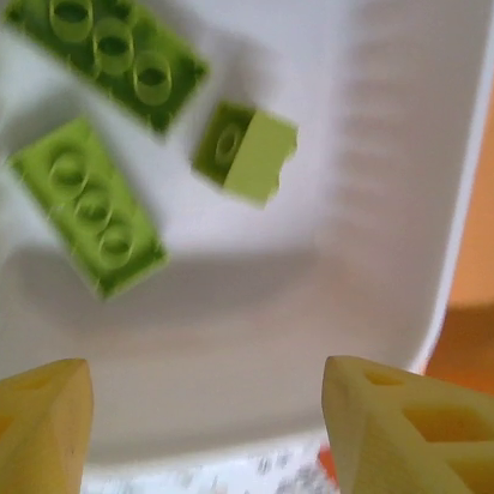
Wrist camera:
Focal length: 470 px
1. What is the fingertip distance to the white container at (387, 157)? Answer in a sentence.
The gap between the jaw tips and the white container at (387, 157) is about 12.4 cm.
